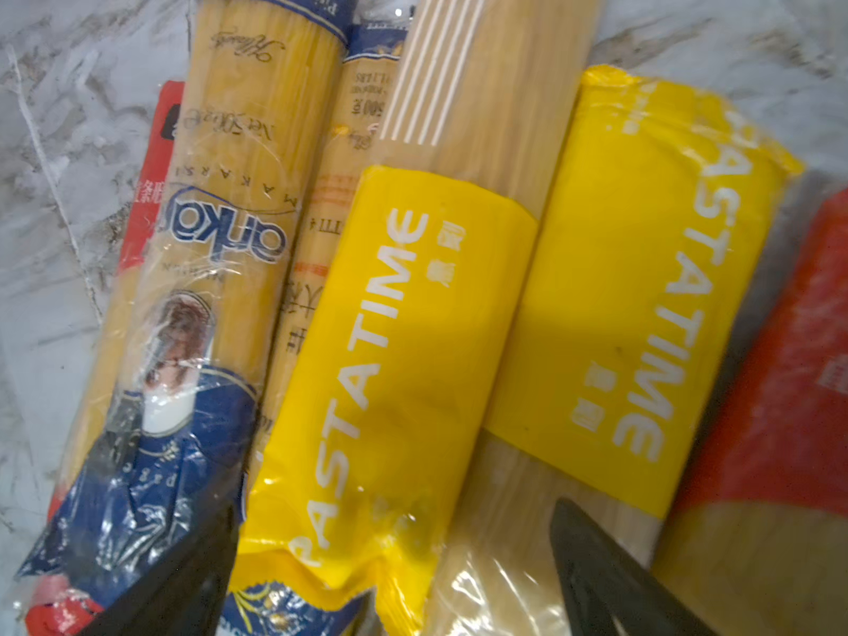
> Looking from the camera, where would a wedge on the red pack at pixel [811, 435] stop it from drifting sideways into the yellow pack at pixel [358, 484], left or right?
a: left
b: right
a
> A tight bounding box around the red pack at pixel [811, 435] must grow to also include the yellow pack at pixel [358, 484]. Which side edge has to be pushed outward, the left or right one?
a: right
b: left
b
